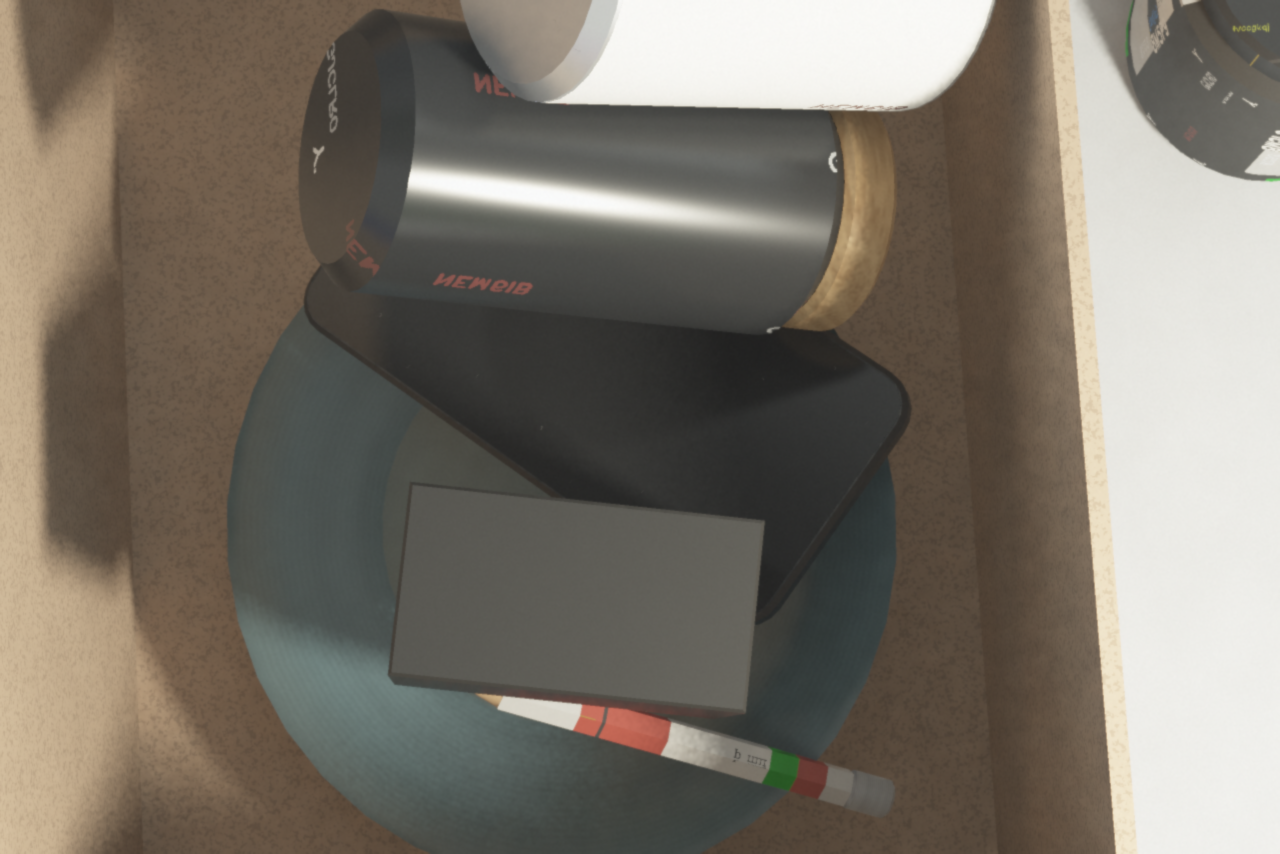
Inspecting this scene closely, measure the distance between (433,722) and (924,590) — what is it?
0.155 meters

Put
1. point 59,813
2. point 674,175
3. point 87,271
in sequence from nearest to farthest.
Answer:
point 674,175
point 59,813
point 87,271

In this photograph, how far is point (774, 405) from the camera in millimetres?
753

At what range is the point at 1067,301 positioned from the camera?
657mm

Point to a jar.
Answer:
(583,193)

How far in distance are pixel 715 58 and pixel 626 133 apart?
4.3 cm

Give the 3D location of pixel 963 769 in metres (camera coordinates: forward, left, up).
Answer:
(0.851, -0.095, -0.101)

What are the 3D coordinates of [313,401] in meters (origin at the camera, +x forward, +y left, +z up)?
(0.814, 0.092, 0.007)

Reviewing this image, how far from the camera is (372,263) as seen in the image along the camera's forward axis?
669mm

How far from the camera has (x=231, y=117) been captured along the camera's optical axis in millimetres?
878

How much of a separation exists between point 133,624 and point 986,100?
29.4 cm

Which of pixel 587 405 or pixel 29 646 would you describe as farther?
pixel 587 405

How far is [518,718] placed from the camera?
2.647ft

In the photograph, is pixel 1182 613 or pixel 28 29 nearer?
pixel 28 29

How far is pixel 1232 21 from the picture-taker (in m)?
0.771

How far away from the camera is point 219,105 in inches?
34.59

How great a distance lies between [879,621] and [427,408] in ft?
0.439

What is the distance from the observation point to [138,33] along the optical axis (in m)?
0.882
